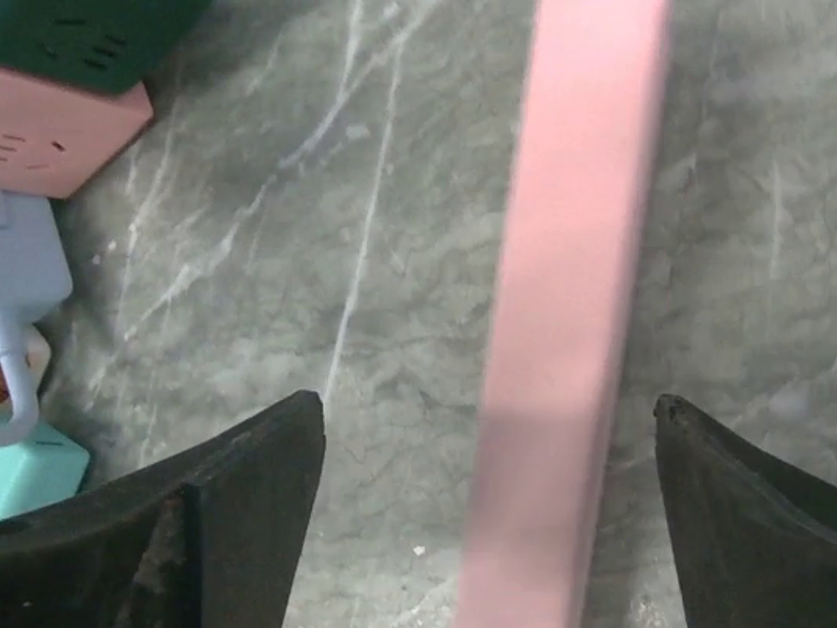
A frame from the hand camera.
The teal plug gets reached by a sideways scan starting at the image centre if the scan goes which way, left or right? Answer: left
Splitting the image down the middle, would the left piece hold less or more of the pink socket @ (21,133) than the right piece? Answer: more
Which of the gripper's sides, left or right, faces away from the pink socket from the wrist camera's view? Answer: right
